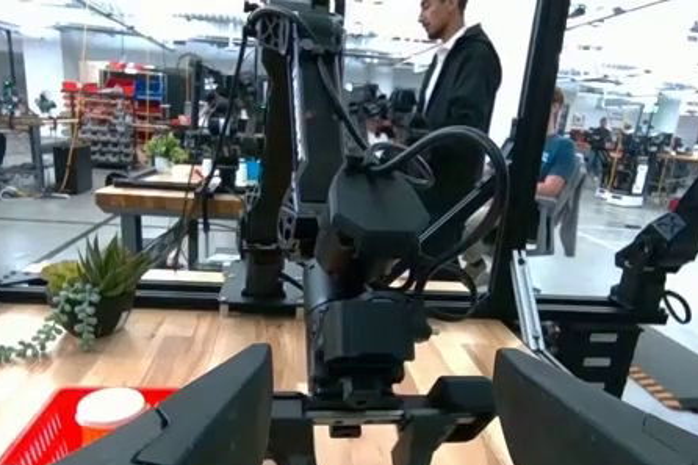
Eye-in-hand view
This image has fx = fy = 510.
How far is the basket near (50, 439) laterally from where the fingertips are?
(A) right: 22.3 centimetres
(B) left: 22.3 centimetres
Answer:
B
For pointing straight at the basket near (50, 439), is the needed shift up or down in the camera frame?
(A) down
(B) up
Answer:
A
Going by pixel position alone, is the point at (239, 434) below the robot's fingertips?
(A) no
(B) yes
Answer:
B
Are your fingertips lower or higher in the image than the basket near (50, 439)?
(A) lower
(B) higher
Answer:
B
